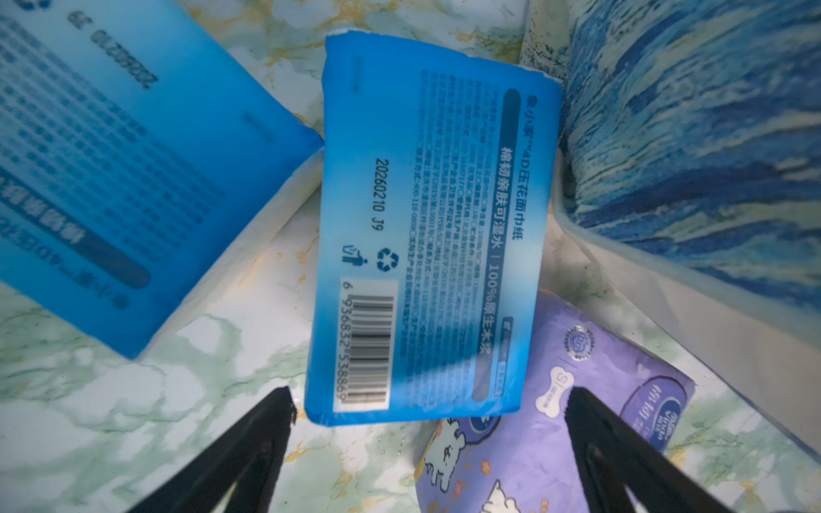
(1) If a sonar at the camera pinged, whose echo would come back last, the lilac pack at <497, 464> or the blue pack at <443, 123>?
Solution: the lilac pack
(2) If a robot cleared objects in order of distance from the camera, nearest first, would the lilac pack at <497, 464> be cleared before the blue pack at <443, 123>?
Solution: no
